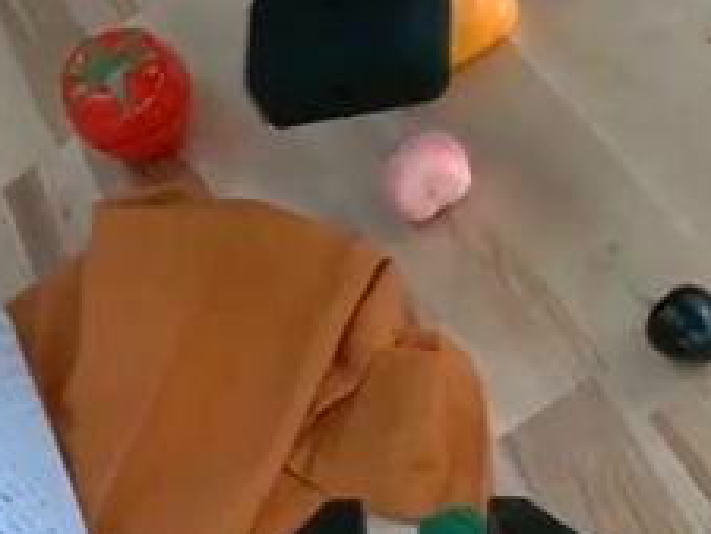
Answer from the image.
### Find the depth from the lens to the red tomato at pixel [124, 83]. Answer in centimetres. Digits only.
42.0

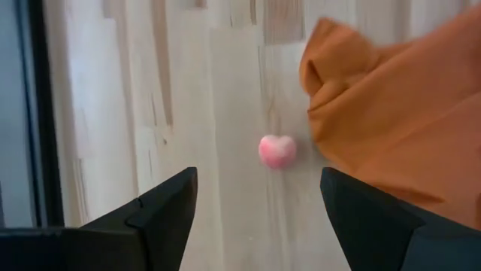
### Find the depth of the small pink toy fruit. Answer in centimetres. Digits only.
20.4

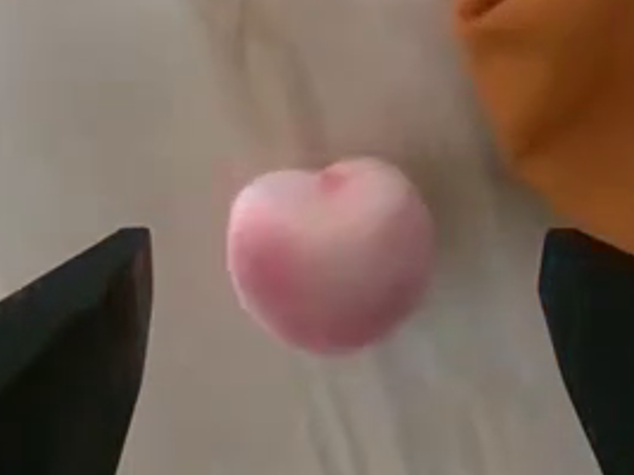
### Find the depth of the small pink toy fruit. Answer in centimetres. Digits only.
11.7

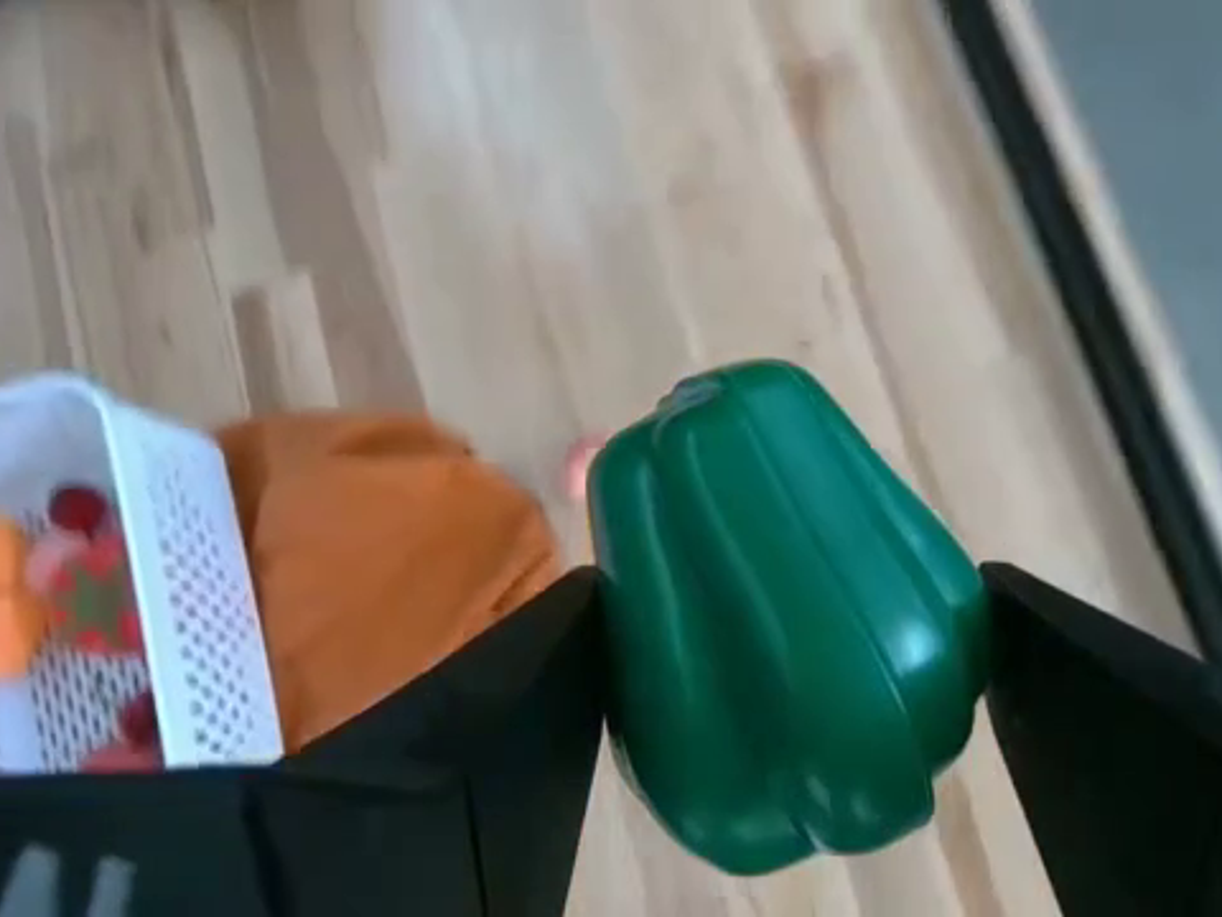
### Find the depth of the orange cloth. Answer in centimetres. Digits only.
38.7

